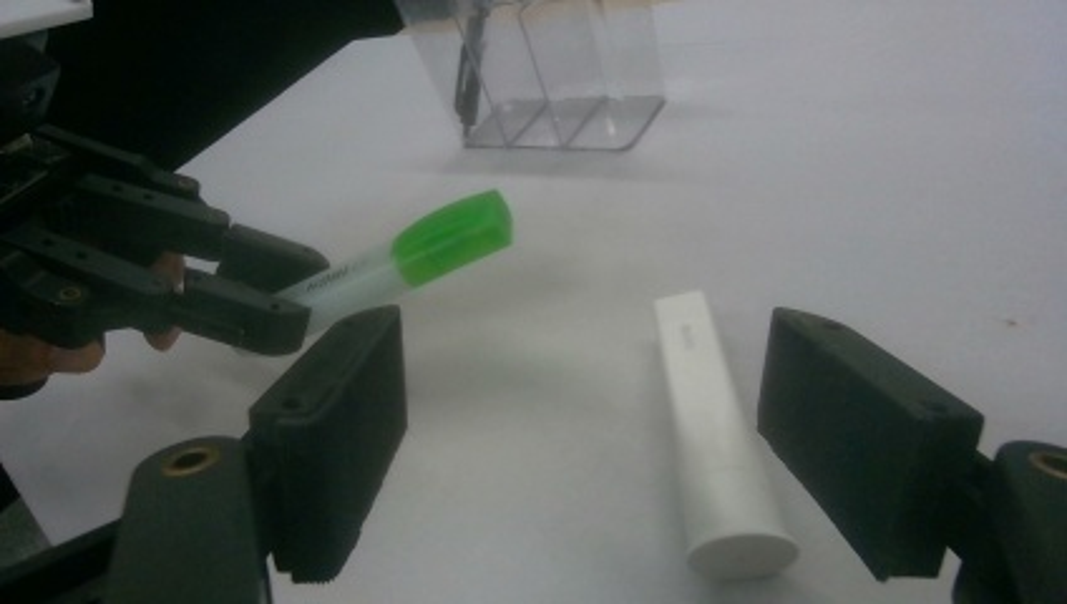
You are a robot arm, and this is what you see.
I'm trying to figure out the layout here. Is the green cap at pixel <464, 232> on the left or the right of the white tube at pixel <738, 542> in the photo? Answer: left
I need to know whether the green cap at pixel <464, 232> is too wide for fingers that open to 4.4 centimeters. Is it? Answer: No.
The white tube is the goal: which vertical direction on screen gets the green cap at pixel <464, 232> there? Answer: down
